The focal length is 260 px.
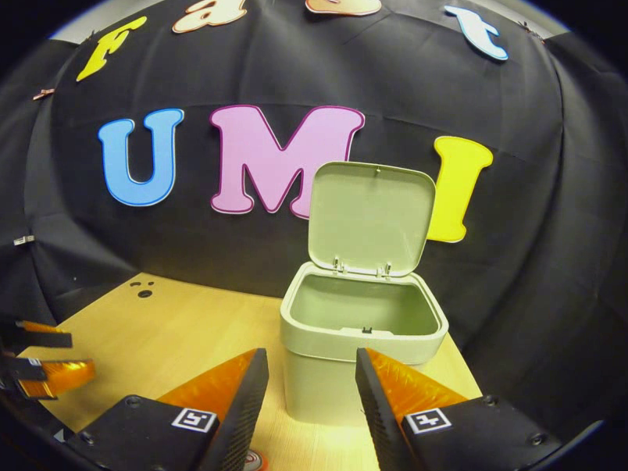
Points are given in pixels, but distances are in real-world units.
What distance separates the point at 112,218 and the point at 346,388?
0.875m

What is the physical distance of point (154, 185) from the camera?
1.845ft

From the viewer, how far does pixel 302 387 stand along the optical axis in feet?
0.865

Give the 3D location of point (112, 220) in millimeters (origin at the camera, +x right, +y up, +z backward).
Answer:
(-688, 68, -649)

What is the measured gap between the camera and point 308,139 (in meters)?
0.509

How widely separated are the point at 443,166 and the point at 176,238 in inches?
29.50

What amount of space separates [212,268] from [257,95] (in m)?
0.568

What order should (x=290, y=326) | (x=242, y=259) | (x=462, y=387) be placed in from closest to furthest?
(x=290, y=326) → (x=462, y=387) → (x=242, y=259)

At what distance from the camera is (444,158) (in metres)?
0.490

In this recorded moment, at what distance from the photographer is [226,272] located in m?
0.725

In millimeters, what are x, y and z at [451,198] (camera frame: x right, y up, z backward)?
(328, 105, -530)

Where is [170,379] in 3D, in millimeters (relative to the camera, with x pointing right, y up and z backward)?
(-307, -342, -381)

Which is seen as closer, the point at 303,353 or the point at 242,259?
the point at 303,353

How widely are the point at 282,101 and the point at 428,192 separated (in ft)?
1.242

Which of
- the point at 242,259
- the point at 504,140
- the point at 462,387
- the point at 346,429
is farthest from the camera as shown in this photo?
the point at 242,259

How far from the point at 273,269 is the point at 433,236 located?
44.4 cm

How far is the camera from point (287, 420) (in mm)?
327

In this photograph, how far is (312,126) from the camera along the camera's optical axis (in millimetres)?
496

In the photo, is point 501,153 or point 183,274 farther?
point 183,274

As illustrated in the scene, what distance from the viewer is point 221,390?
0.090 meters

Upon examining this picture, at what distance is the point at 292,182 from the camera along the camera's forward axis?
55.8 centimetres

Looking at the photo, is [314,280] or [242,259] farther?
[242,259]

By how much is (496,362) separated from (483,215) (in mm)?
583
